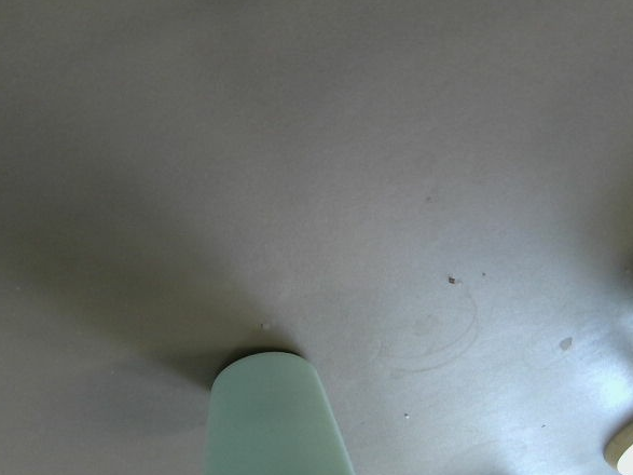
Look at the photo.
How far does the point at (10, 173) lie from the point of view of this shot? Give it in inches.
6.6 in
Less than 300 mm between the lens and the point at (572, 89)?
yes
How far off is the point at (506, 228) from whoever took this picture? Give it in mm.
227 mm
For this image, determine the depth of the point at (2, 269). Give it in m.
0.194 m
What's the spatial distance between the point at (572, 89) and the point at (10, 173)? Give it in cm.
20.2 cm
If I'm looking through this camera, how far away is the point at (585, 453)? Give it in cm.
43.0 cm
